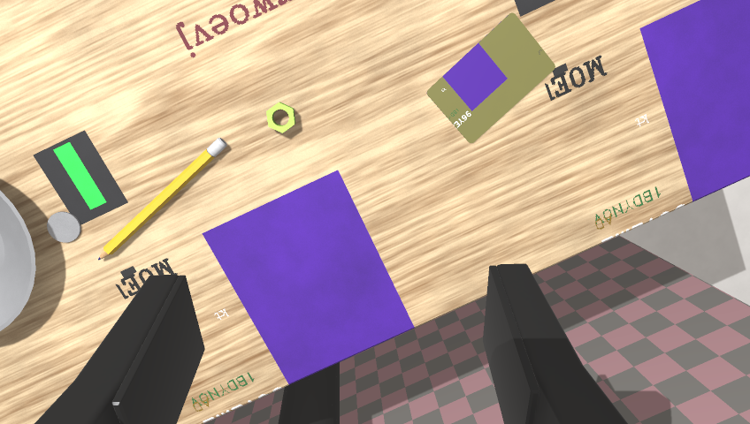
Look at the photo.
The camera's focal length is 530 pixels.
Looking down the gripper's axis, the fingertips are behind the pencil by 25.6 cm.
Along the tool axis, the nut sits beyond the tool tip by 27.5 cm.
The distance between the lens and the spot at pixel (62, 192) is 39.5 cm.
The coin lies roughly 36.2 cm from the fingertips.
